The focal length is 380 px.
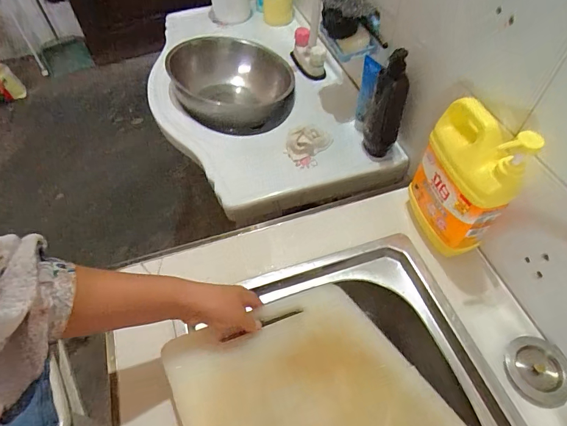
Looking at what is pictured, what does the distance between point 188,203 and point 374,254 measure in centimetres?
131.1

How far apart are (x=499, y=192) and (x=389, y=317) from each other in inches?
9.87

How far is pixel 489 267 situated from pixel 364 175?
285 millimetres

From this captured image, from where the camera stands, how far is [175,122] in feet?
2.90

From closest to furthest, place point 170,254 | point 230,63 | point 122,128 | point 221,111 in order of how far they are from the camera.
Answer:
point 170,254, point 221,111, point 230,63, point 122,128

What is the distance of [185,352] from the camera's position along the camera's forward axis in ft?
1.52

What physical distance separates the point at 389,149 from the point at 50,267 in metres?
0.62

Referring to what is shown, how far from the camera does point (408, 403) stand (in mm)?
446

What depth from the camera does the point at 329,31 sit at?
0.74 m

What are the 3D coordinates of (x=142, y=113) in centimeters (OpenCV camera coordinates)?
(-79.4, -56.1, 212.4)

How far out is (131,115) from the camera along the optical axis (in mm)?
2160

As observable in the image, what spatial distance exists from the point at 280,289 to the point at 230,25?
2.717 ft

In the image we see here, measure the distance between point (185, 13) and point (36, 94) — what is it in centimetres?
162.5

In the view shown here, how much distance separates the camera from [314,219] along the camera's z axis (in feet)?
2.19

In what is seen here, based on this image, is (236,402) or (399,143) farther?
(399,143)

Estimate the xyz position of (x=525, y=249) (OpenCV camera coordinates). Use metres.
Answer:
(0.364, 0.055, 0.569)

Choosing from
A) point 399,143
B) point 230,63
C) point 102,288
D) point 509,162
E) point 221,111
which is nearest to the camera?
point 102,288

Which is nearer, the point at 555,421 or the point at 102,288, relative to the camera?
the point at 102,288

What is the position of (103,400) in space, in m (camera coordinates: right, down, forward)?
(-0.509, 0.528, 1.067)

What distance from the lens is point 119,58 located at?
7.293 feet

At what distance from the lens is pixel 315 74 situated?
3.108 ft

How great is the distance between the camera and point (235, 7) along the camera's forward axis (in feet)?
3.56

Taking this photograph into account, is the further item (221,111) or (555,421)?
(221,111)
